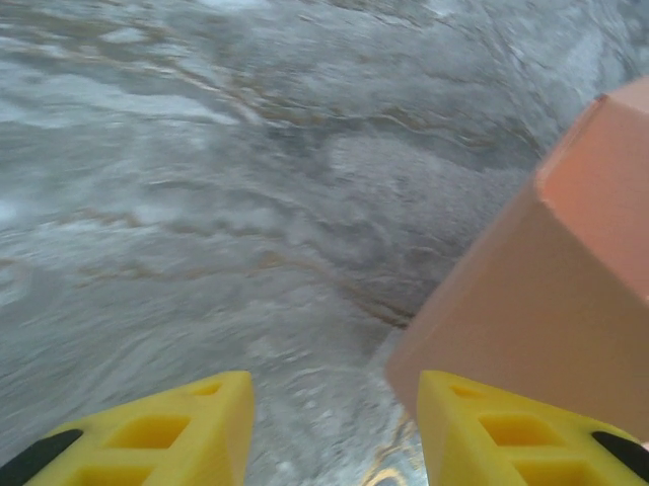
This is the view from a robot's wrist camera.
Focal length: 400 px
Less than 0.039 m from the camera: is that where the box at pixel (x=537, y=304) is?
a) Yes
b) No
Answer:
b
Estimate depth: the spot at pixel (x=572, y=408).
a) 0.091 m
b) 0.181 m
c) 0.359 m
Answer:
a
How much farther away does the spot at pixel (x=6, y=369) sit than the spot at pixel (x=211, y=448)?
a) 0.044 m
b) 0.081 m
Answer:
a
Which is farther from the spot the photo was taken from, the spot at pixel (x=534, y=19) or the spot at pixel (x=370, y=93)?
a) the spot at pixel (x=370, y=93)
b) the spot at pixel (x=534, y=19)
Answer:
b
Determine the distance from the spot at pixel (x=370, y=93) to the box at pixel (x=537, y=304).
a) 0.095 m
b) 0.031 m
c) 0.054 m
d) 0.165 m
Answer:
d
